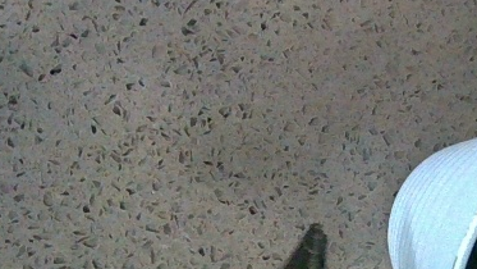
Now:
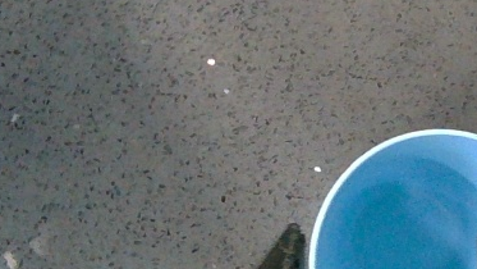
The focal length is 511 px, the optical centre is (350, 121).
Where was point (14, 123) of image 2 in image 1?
out of view
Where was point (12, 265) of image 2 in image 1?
out of view
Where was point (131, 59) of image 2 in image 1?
out of view
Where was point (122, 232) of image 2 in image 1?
out of view
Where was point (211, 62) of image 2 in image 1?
out of view
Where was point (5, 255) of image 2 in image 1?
out of view
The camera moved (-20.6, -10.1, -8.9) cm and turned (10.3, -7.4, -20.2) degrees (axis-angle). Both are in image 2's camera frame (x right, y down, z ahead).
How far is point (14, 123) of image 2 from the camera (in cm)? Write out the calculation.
In image 1: out of view, so can't triangulate
Depth by eye: about 22.3 cm
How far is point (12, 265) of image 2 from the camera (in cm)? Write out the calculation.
In image 1: out of view, so can't triangulate
Depth by eye: about 21.3 cm
